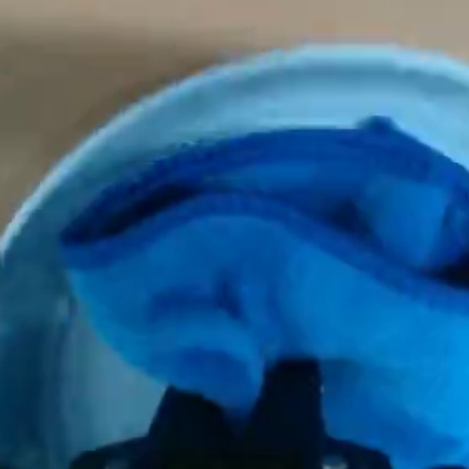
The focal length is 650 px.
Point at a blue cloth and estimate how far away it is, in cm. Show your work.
Location: (329, 245)
Opposite edges: (247, 411), (352, 129)
Size in the image = sqrt((352 - 247)^2 + (411 - 129)^2) = 301 px
Real size ≈ 6.9 cm
Depth = focal length * real size / size in the image = 650 * 6.9 / 301 = 14.9 cm
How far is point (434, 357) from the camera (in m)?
0.142
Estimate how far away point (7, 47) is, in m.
0.170
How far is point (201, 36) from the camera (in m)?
0.174
